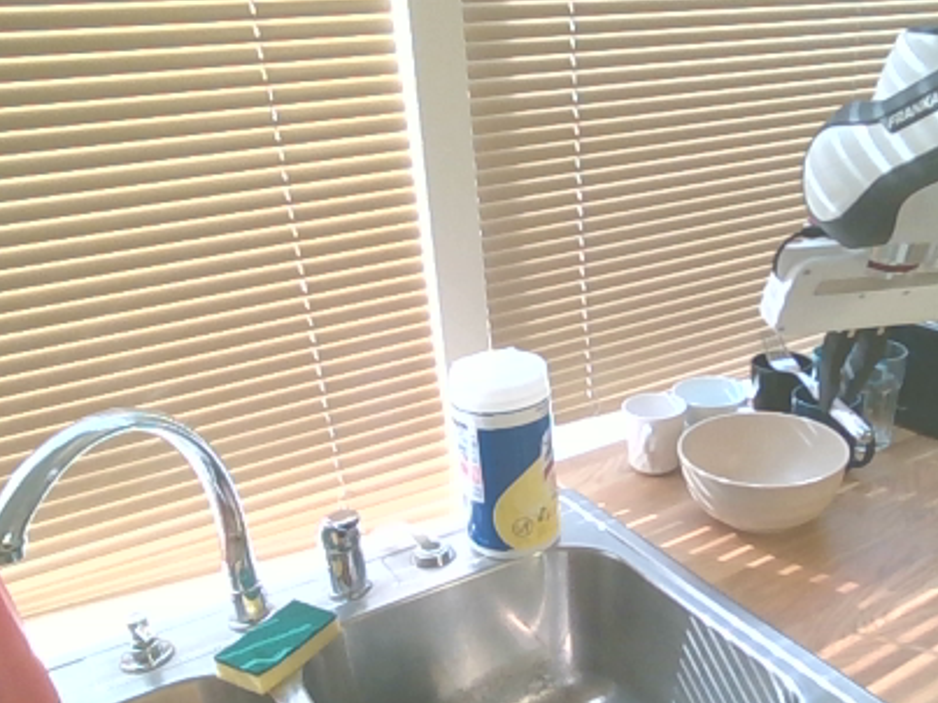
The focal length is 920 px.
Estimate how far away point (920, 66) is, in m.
0.676
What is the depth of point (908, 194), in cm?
58.8
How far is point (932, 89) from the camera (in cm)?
54.3
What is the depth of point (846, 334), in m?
0.841
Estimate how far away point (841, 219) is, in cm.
63.2
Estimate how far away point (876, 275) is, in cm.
79.6
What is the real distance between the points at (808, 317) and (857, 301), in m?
0.046
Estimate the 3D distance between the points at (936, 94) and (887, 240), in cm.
12.3
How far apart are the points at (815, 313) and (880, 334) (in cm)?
8.5
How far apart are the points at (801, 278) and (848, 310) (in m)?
0.065
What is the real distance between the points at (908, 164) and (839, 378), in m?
0.344
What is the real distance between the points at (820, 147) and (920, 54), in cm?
11.8
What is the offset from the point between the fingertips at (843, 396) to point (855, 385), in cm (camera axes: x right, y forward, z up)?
0.5, -2.0, 1.1
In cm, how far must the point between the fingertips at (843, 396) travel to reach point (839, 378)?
2.7
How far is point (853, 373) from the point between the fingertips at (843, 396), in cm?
3.9
